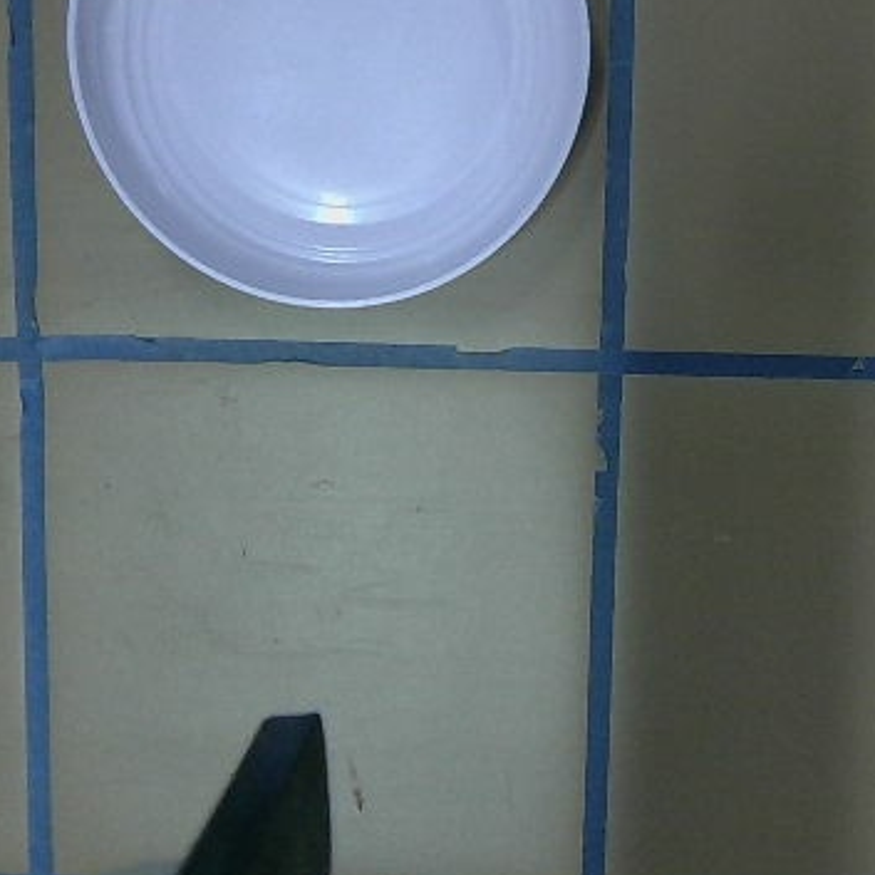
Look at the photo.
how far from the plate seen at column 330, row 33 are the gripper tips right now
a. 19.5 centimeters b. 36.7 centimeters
b. 36.7 centimeters
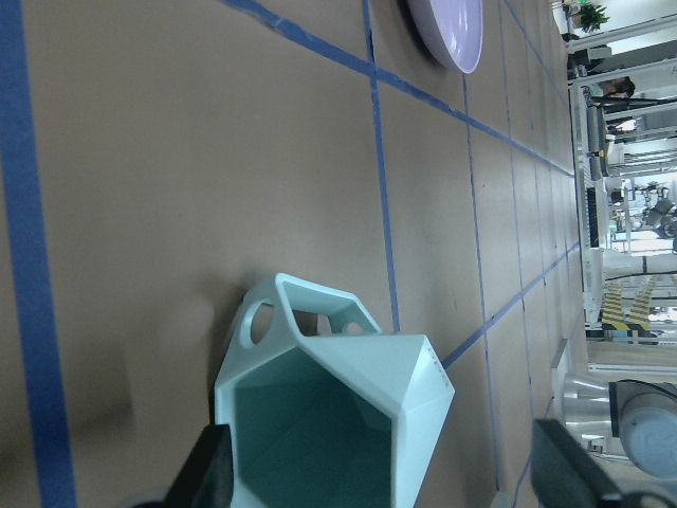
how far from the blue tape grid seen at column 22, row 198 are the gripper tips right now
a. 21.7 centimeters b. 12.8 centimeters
b. 12.8 centimeters
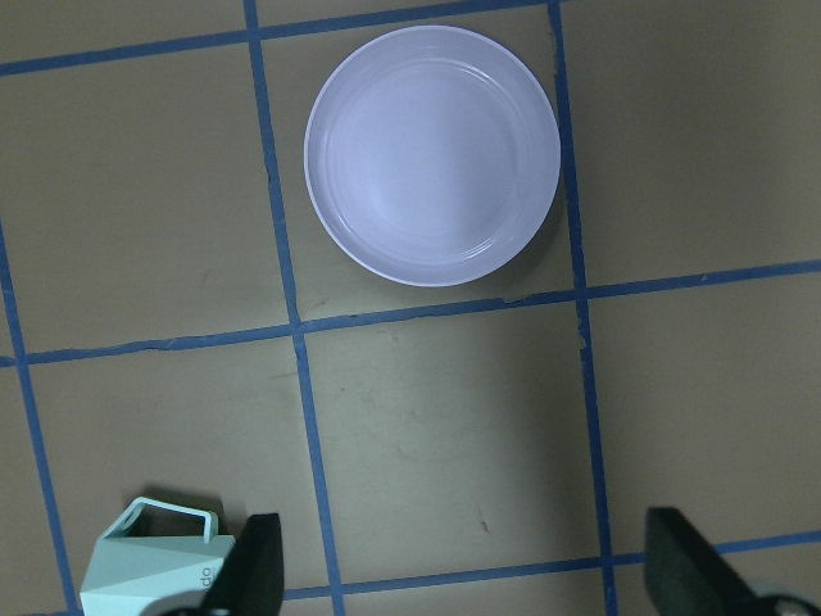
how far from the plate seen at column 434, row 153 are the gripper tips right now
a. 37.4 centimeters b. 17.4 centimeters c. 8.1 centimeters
a. 37.4 centimeters
